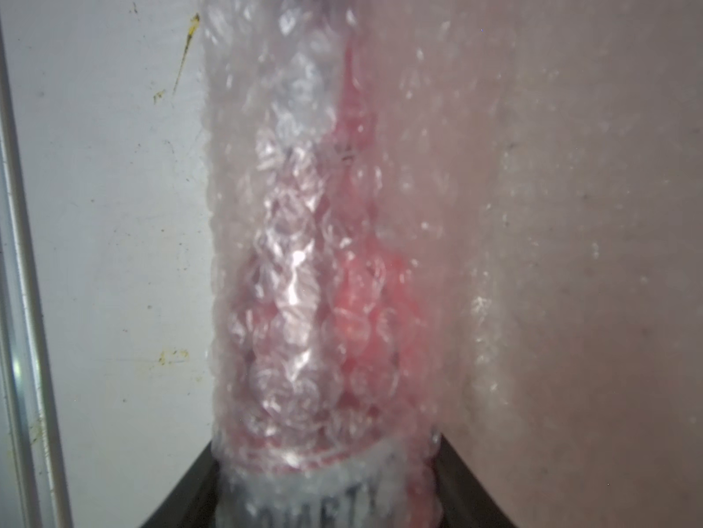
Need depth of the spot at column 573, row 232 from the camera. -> 11.0 centimetres
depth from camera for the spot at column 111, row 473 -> 12.5 centimetres
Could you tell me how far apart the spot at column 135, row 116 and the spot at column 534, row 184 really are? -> 16.2 centimetres
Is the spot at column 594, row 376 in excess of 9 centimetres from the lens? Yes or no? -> Yes
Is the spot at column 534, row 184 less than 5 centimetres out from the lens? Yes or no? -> No
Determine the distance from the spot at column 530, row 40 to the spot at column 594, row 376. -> 11.3 centimetres
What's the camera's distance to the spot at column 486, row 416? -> 11.3 centimetres
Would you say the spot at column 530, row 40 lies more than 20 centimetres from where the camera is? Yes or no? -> No
